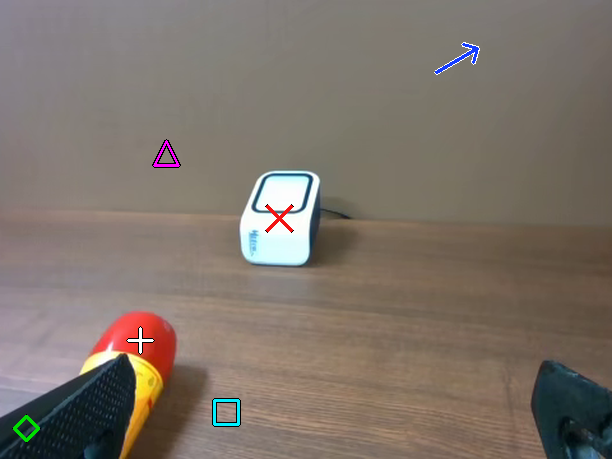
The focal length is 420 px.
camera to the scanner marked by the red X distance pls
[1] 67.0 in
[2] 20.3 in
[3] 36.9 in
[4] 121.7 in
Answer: 2
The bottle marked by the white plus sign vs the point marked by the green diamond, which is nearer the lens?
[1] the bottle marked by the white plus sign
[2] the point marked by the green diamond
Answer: 2
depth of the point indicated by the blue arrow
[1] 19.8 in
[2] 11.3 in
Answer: 1
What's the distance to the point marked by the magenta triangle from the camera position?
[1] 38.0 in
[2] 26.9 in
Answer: 2
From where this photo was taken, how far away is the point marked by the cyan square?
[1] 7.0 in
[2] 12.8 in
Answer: 2
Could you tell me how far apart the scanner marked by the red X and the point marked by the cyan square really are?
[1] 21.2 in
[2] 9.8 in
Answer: 2
